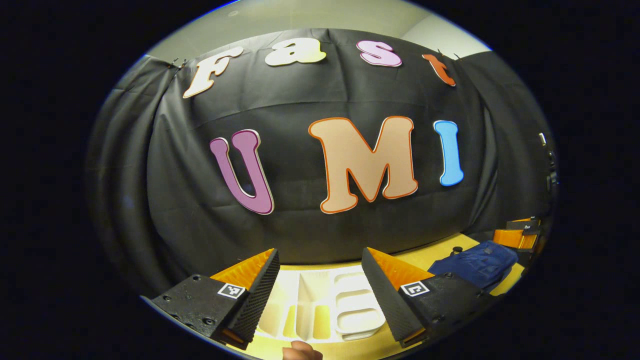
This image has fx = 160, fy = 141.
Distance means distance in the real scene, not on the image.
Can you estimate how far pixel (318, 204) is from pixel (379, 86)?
Roughly 48.0 cm.
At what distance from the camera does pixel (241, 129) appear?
Roughly 43.4 cm.
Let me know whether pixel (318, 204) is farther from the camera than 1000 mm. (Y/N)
N.
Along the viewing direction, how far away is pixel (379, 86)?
Roughly 40.7 cm.
